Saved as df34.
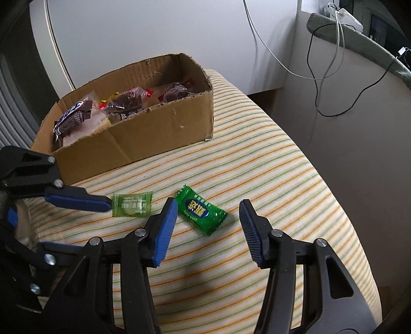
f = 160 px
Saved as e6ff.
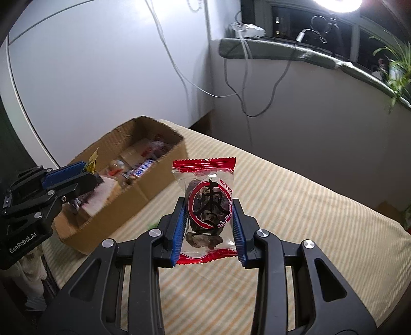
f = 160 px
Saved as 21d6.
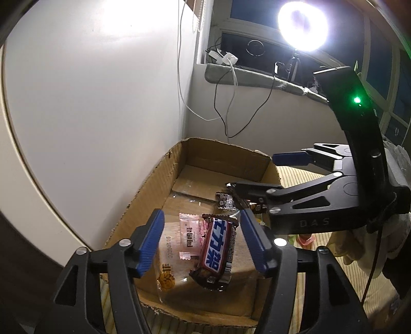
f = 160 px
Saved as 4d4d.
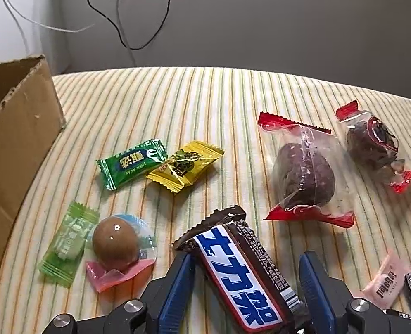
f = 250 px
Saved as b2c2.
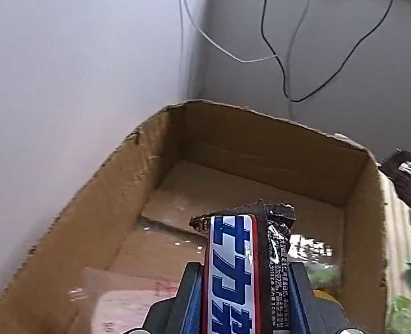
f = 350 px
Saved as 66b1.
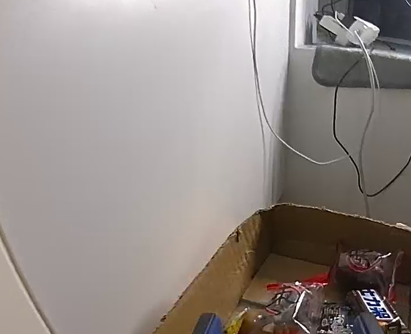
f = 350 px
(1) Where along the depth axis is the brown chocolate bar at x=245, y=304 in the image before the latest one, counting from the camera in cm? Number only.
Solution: 9.9
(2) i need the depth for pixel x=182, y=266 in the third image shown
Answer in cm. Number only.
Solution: 12.5
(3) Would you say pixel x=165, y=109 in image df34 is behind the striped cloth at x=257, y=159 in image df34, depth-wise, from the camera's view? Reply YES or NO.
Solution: NO
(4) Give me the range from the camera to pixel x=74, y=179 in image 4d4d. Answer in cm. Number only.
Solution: 15.7
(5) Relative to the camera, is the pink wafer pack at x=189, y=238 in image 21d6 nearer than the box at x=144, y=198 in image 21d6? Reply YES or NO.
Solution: YES
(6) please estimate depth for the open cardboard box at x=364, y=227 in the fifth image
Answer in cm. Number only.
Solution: 21.4
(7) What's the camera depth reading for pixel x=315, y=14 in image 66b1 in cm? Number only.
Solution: 73.8
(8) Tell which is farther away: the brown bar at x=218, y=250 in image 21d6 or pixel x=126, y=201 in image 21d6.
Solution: pixel x=126, y=201 in image 21d6
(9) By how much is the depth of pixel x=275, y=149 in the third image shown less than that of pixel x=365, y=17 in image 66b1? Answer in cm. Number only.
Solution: 55.5
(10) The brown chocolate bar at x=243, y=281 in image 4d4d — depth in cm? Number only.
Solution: 9.9
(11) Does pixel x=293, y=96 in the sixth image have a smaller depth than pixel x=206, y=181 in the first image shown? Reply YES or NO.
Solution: NO
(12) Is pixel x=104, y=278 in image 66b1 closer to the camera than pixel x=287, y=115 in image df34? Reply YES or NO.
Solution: YES
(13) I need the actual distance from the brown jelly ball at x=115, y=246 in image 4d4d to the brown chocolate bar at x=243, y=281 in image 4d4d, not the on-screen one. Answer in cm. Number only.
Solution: 6.4
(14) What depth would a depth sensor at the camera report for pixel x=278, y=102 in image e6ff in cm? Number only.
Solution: 49.4
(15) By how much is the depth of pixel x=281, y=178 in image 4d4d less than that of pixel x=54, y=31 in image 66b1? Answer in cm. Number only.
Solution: 2.9
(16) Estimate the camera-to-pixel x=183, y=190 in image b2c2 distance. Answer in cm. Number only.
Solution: 27.6
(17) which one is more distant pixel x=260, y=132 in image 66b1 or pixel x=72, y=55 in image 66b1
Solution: pixel x=260, y=132 in image 66b1
